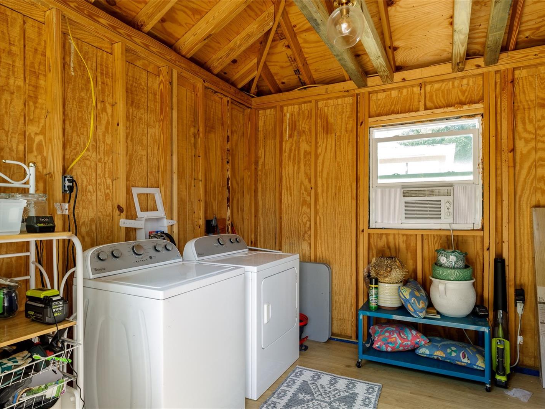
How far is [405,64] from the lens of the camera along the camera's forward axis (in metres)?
2.95

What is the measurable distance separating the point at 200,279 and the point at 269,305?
2.54ft

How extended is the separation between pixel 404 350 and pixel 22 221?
9.00 ft

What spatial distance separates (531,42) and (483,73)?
37 centimetres

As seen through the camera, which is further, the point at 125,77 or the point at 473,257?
the point at 473,257

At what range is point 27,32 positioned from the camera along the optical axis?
70.0 inches

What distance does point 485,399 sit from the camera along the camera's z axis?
2.17 metres

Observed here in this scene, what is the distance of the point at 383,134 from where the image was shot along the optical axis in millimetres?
3073

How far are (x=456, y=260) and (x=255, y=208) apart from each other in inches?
80.0

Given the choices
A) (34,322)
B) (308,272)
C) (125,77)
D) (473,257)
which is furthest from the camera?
(308,272)

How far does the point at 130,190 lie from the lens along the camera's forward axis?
2336mm

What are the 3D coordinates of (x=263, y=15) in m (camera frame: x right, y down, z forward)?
(-0.08, -1.58, 2.74)

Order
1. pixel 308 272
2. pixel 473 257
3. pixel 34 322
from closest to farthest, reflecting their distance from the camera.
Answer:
pixel 34 322
pixel 473 257
pixel 308 272

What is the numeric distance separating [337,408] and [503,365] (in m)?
1.27

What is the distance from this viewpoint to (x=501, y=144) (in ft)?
8.61

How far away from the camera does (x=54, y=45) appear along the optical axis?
1860 mm

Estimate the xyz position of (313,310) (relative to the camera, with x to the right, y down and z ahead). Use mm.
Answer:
(410, 1058, 3230)

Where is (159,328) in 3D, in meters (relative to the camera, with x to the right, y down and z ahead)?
(-0.51, 0.56, 1.49)

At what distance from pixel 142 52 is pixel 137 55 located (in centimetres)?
4

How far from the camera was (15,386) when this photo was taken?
1250mm

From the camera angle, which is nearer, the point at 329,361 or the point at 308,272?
the point at 329,361

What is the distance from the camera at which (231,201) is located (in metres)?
3.43

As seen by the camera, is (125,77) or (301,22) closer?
(125,77)
